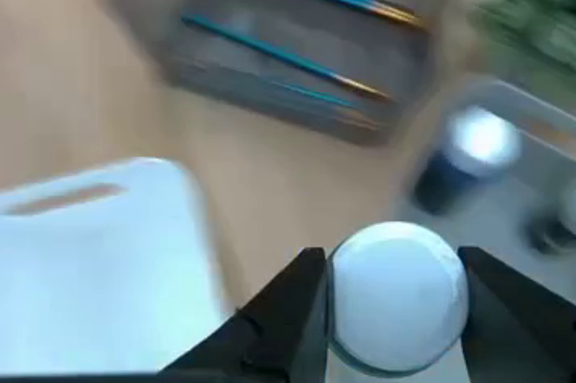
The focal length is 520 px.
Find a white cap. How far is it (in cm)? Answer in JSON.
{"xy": [398, 273], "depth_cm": 9.2}
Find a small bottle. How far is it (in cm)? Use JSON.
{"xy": [478, 151], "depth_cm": 25.3}
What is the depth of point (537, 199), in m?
0.352
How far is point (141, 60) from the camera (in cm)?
37.1
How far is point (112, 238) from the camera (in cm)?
28.7
